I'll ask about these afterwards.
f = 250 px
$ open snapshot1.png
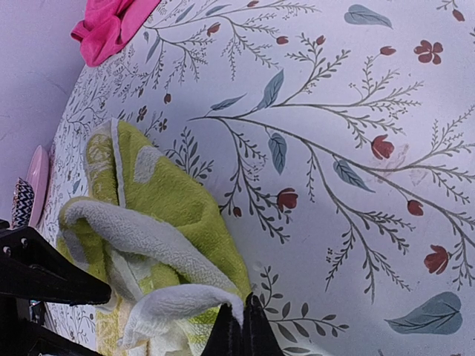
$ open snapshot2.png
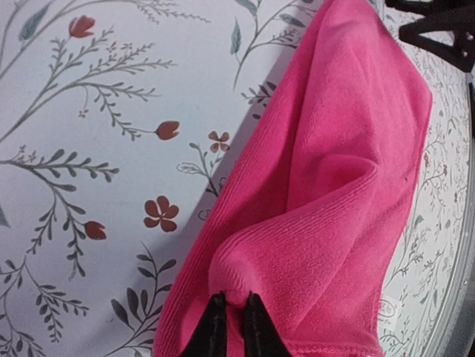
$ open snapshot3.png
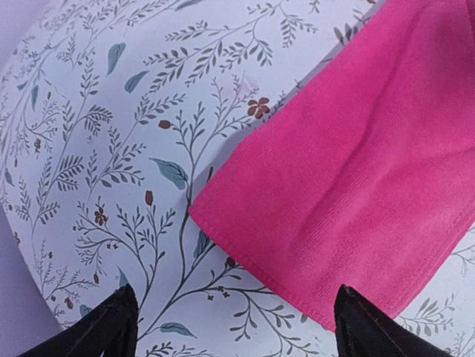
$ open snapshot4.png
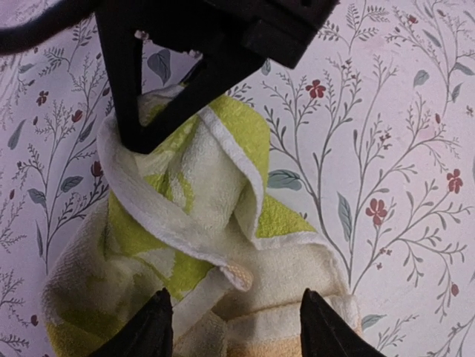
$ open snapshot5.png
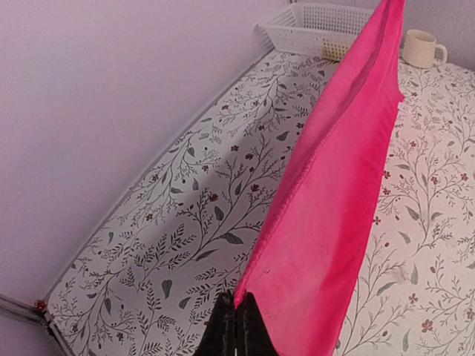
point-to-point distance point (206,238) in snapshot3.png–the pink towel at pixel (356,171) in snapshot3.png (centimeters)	10
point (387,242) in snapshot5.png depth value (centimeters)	32
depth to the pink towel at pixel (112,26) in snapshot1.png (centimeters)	37
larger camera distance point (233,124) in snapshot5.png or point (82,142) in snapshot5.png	point (233,124) in snapshot5.png
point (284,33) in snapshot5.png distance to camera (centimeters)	63
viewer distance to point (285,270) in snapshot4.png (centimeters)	14
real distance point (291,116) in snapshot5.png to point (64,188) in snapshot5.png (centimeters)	48
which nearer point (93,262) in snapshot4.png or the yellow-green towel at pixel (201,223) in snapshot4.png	point (93,262) in snapshot4.png
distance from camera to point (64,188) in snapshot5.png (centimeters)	39
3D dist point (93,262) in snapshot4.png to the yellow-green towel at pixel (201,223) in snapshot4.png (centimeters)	6
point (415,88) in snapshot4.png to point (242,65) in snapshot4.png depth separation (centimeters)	6
